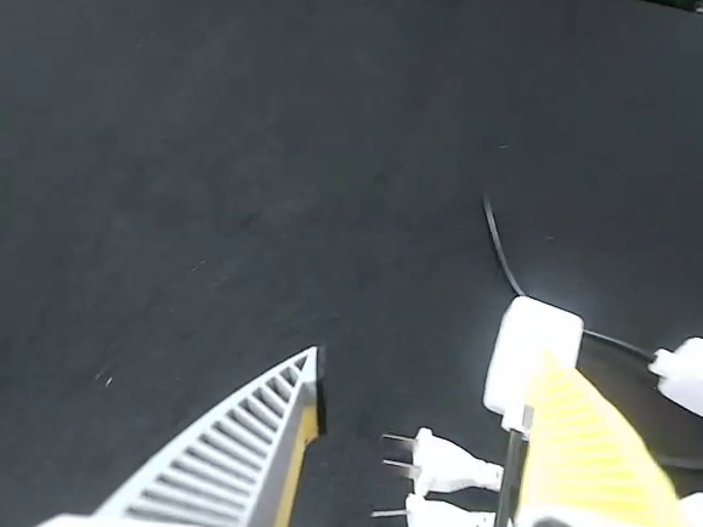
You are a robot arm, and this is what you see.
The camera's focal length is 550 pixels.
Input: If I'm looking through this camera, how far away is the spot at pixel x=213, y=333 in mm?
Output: 231 mm.
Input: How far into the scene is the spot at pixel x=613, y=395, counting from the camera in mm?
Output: 230 mm.
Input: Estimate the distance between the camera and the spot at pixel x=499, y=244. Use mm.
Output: 259 mm.
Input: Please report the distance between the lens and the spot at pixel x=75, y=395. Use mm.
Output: 216 mm.
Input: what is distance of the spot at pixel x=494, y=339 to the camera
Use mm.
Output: 238 mm.
